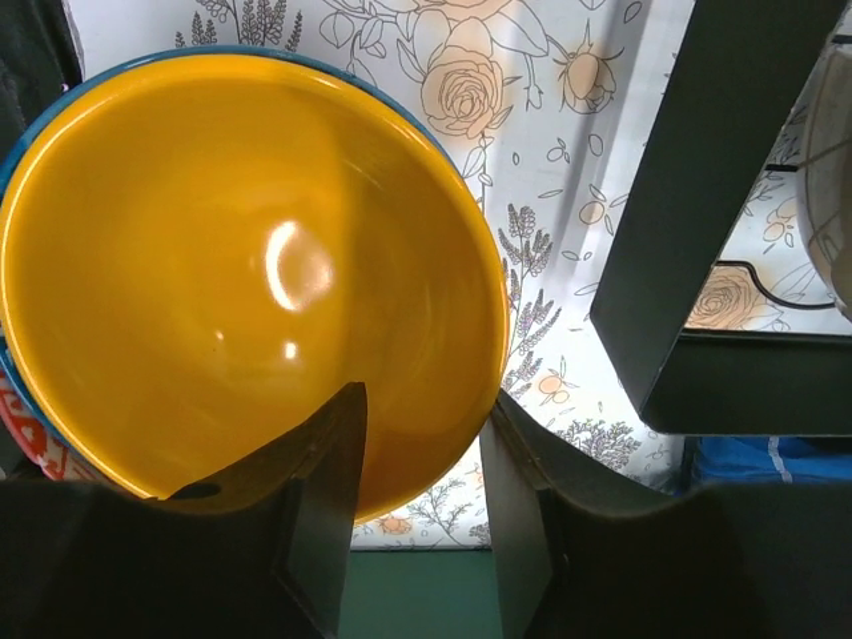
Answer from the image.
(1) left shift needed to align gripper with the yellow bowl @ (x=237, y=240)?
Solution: yes
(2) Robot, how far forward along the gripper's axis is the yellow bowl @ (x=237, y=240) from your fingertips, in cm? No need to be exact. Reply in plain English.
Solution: About 3 centimetres.
